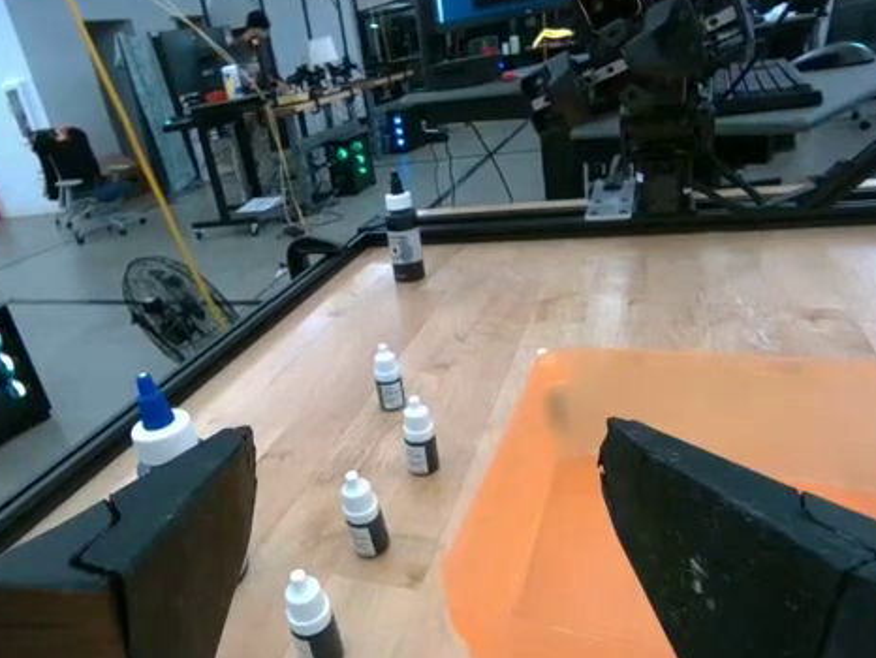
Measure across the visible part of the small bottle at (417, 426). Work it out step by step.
True size ≈ 4.7 cm
Endpoints: (413, 395), (424, 474)
Size in the image = sqrt((424 - 413)^2 + (474 - 395)^2) = 80 px
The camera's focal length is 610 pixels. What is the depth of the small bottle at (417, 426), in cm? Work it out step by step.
Depth = focal length * true size / size in the image = 610 * 4.7 / 80 = 35.8 cm
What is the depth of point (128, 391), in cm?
243.2
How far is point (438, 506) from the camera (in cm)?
33.7
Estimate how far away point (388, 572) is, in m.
0.30
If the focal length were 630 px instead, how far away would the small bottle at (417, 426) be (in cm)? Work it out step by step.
Depth = focal length * true size / size in the image = 630 * 4.7 / 80 = 37.0 cm
